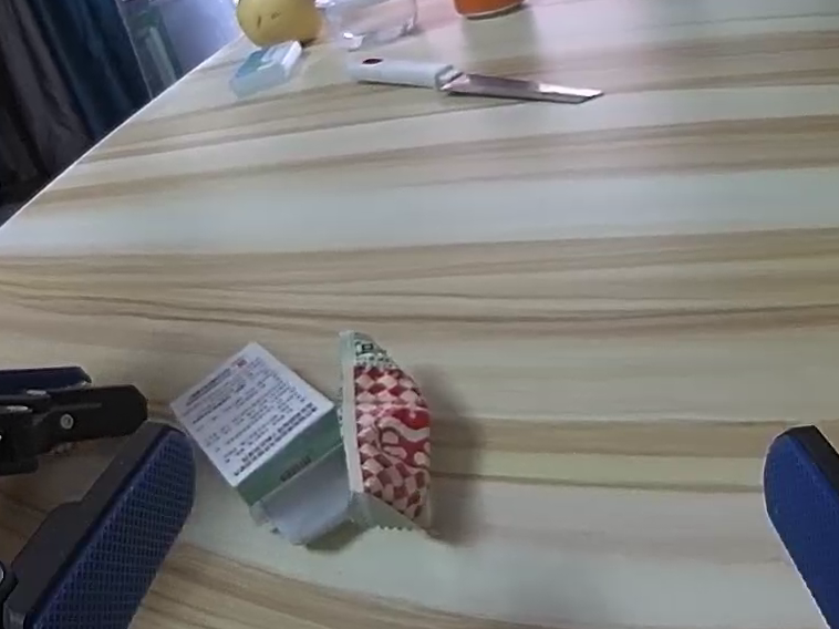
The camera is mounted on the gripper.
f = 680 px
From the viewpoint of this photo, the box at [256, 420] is 7.7 inches away.
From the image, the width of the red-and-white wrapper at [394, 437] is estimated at 0.9 inches.
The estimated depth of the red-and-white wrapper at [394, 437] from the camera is 6.7 inches.
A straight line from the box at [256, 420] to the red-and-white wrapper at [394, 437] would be 2.1 inches long.
